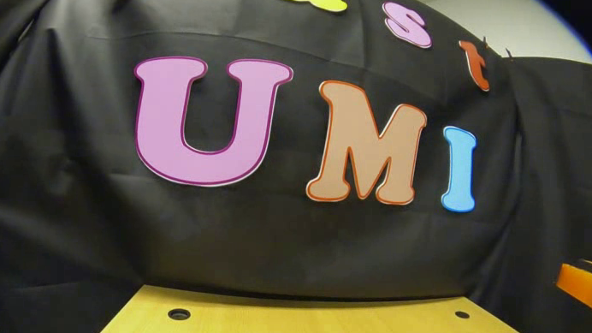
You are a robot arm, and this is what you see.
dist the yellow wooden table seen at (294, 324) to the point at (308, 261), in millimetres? 187 mm.
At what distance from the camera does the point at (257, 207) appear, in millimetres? 620 mm.
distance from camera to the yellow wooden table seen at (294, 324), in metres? 0.571 m.
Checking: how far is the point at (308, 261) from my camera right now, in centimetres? 65.9 cm.
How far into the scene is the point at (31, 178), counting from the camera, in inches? 17.1 in.
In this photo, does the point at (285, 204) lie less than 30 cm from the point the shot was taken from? No.
